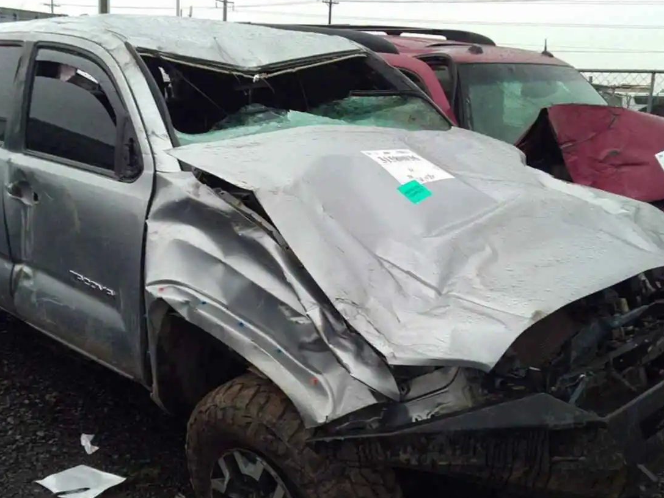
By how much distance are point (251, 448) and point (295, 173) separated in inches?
37.3

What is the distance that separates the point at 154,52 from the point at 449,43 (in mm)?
3724

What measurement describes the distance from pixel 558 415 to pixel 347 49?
8.55ft

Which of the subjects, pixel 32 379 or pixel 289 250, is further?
pixel 32 379

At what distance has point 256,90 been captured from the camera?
3791mm

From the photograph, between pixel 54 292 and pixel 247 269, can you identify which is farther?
pixel 54 292

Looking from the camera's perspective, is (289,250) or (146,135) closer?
(289,250)

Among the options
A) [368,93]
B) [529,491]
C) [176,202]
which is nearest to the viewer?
[529,491]

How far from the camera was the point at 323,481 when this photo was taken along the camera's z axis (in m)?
2.38

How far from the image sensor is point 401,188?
9.59ft

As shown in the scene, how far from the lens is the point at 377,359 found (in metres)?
2.29

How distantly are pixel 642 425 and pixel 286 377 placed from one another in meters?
1.09

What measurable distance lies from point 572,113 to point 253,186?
282 cm

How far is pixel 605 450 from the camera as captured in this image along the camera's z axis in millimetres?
2198

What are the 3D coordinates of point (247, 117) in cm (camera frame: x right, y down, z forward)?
(-38, -57, 361)

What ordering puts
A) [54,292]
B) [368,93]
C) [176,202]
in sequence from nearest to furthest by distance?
[176,202], [54,292], [368,93]

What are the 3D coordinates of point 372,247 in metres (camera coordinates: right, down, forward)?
(0.13, 0.00, 2.61)

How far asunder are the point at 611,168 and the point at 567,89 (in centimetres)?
192

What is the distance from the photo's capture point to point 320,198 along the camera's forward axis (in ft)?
8.96

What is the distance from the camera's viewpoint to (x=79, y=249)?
3.27 m

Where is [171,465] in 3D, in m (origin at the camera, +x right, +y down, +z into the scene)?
(-0.74, 1.00, 3.63)

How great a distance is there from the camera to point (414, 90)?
4.24 m

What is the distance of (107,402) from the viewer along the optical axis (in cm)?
422
